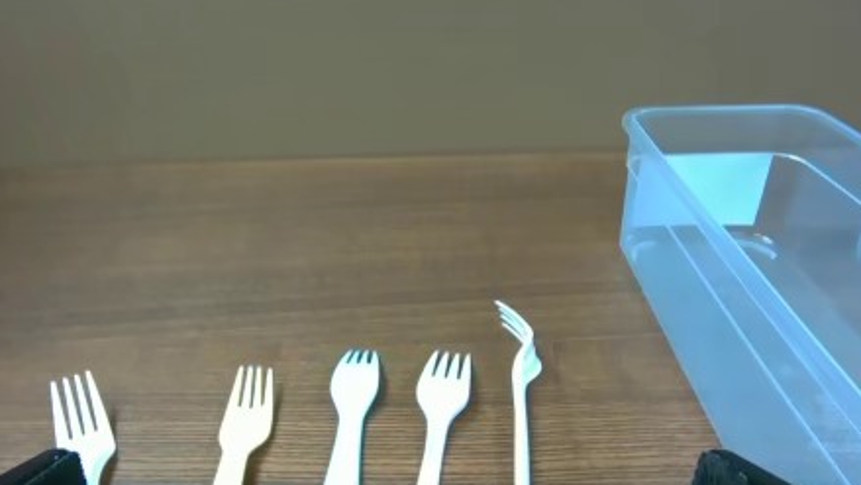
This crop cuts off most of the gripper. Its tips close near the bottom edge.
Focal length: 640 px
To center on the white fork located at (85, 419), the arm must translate left.
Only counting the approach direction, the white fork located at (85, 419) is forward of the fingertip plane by 19 cm.
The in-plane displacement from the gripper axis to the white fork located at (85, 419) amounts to 16 cm left and 16 cm down.
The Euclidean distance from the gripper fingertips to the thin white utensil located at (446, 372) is 27 cm.
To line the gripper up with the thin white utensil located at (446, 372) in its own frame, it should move 3 cm right and 14 cm down.
